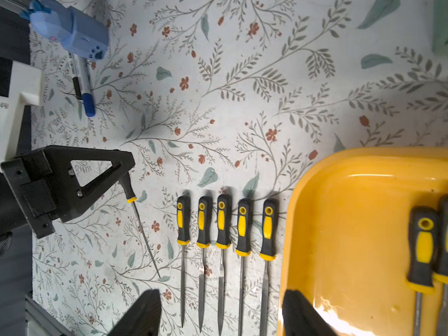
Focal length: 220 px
In 3D, how far are the fingertips from the yellow storage box located at <354, 221>?
A) 3.3 inches
B) 6.3 inches
B)
